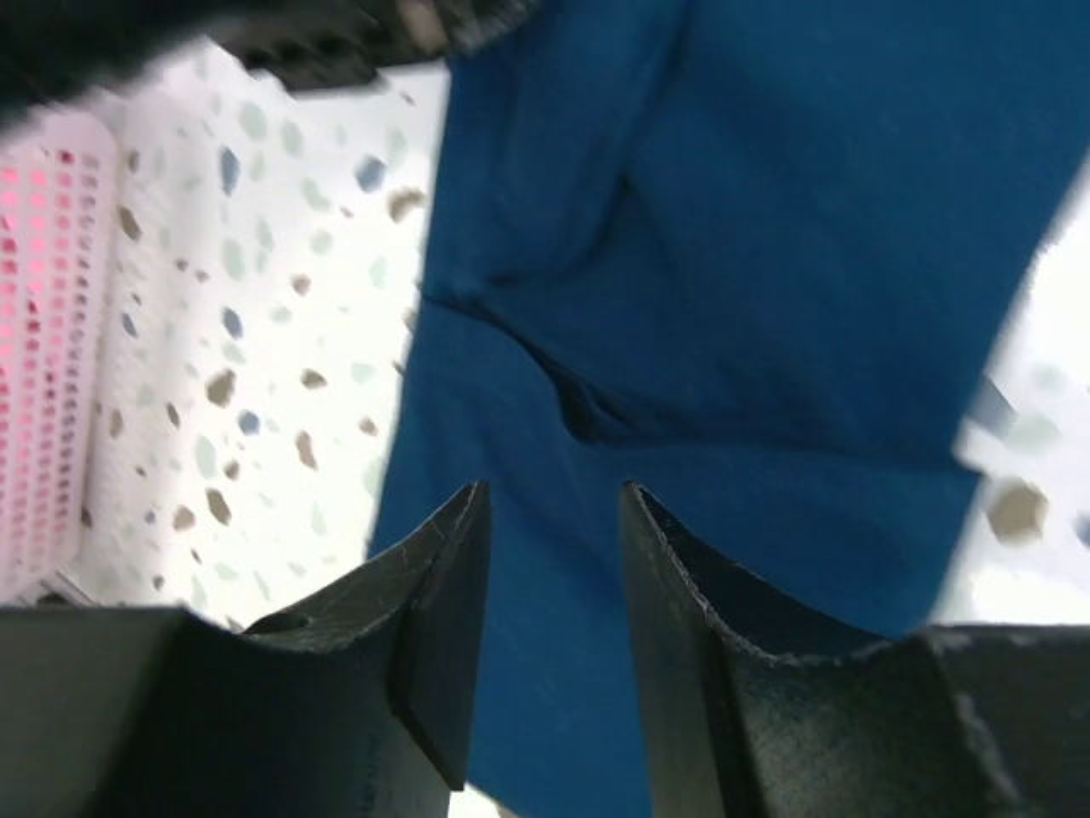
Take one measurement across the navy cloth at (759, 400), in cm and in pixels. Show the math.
Physical size ≈ 19.2 cm
Endpoints: (415, 343), (955, 433)
Size in the image = √((955 - 415)² + (433 - 343)²) = 547 px
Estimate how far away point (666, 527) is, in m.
0.114
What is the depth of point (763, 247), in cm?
21.0
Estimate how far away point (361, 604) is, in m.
0.081
